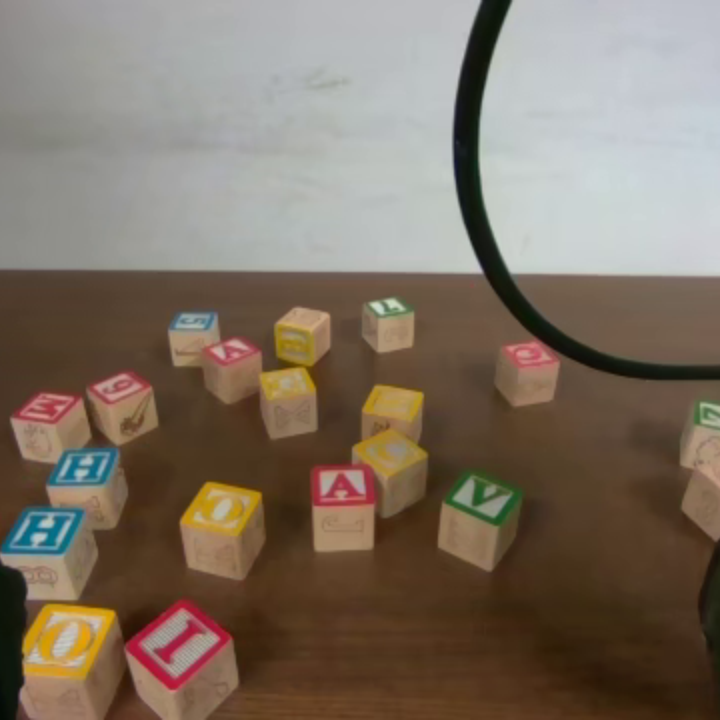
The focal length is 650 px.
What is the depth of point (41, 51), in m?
0.530
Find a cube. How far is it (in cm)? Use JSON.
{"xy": [51, 549], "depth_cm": 28.4}
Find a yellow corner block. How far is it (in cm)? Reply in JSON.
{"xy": [225, 503], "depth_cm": 31.0}
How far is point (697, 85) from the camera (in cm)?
52.6
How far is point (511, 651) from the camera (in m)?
0.275
